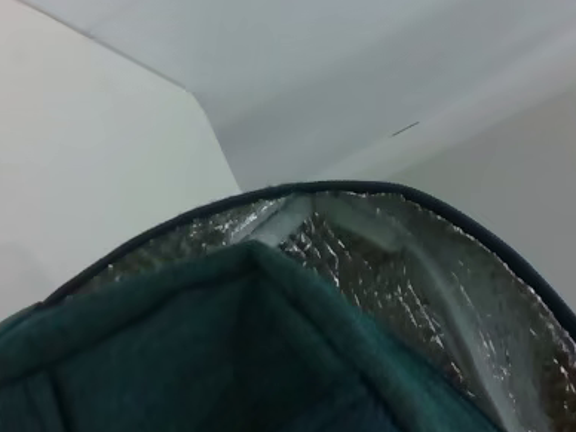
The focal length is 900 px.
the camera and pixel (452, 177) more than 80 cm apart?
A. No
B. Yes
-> B
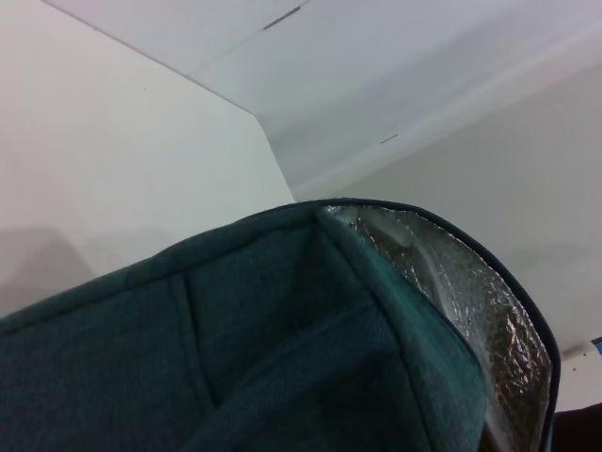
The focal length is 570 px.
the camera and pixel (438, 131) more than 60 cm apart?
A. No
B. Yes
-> B
